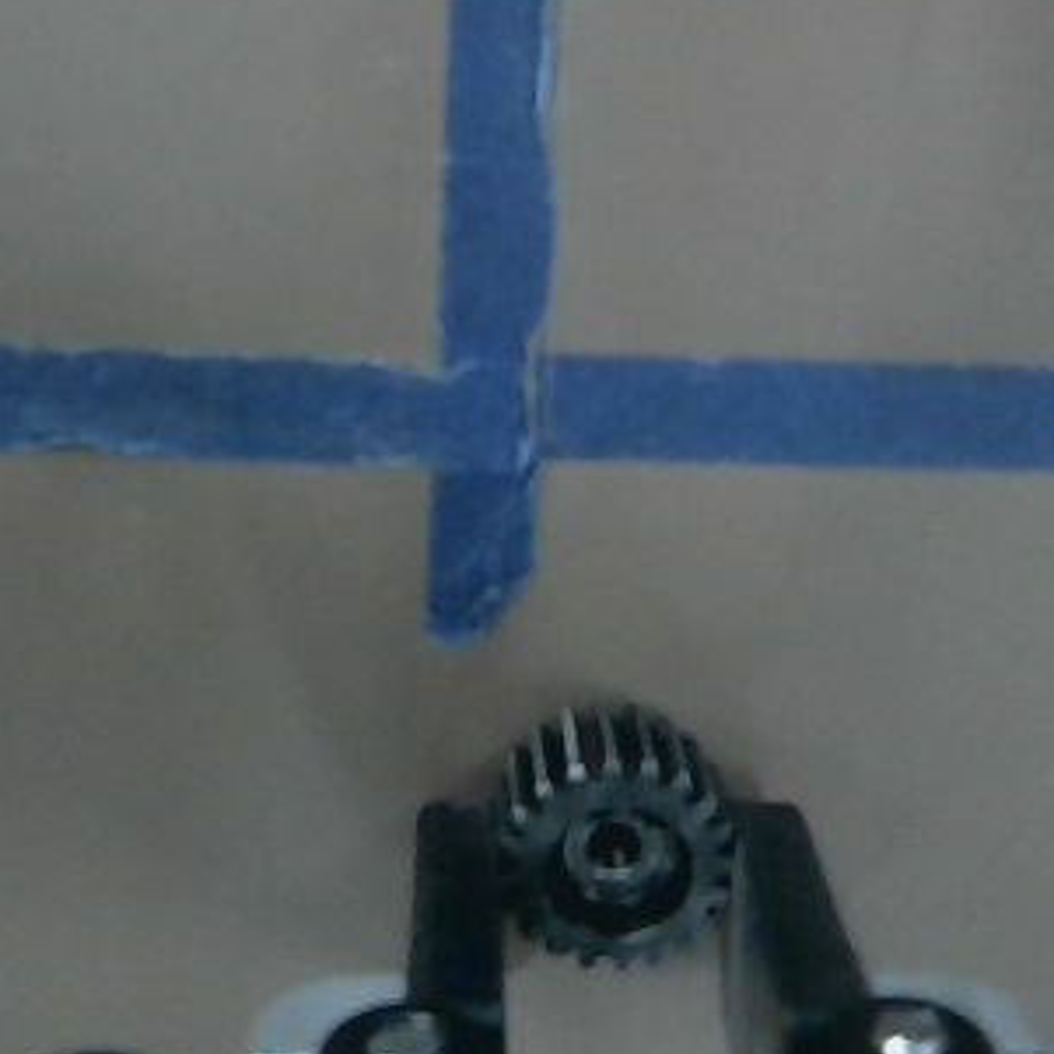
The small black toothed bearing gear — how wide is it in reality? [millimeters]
My estimate is 21 millimeters.

